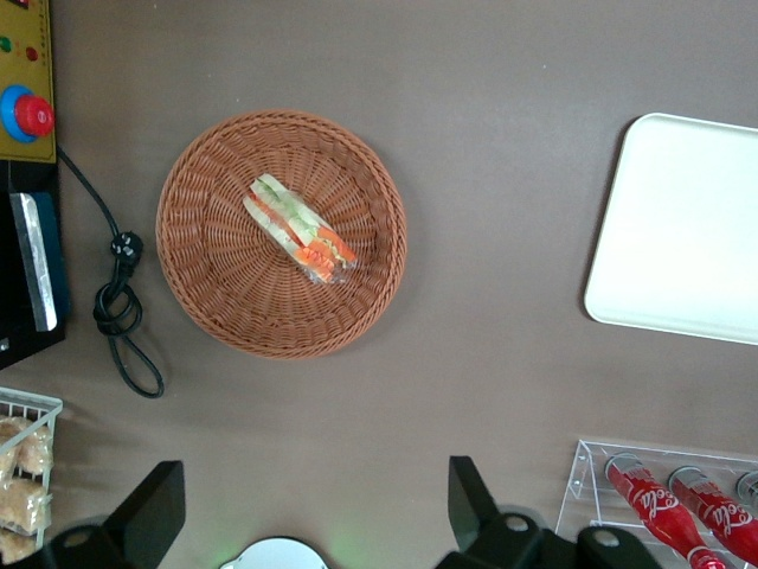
Q: Fingers open to 150 millimeters. Is the basket at [201, 285] too wide for them? Return a boolean.
A: True
Q: If we moved the basket at [201, 285] instead of the camera, which way sideways would it need to go to be horizontally centred in the photo?
A: Right
